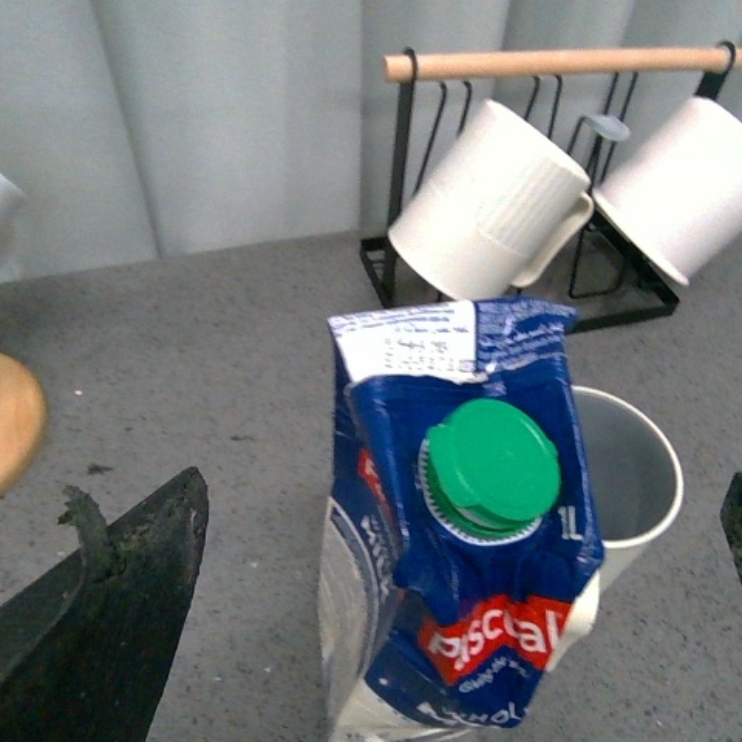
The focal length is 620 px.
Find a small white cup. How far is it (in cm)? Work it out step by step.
Position in the image: (501, 204)
Edge pixels: (436, 289), (551, 141)
Size in the image = √((551 − 436)² + (289 − 141)²) = 187 px
True size ≈ 10.0 cm
Distance = focal length × true size / size in the image = 620 × 10.0 / 187 = 33.2 cm
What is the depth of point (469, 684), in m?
0.14
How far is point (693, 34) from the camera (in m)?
0.52
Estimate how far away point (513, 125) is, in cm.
33.2
